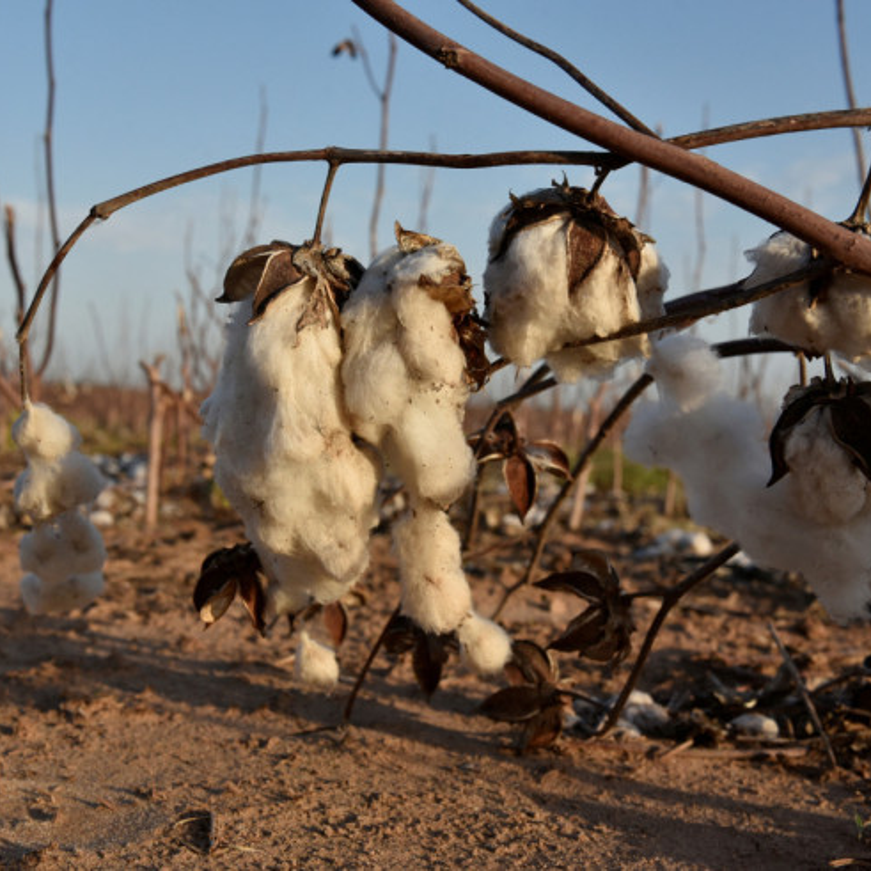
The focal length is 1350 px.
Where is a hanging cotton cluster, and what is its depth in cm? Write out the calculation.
Location: (419, 424)
Opposite edges: (398, 226), (472, 666)
Span in the image = √((472 - 398)² + (666 - 226)²) = 446 px
Actual span ≈ 12.5 cm
Depth = focal length × actual span / span in the image = 1350 × 12.5 / 446 = 37.8 cm
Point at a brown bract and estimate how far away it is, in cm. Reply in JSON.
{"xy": [847, 423], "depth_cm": 40.0}
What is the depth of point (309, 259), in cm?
38.3
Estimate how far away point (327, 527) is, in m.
0.40
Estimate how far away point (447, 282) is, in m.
0.37
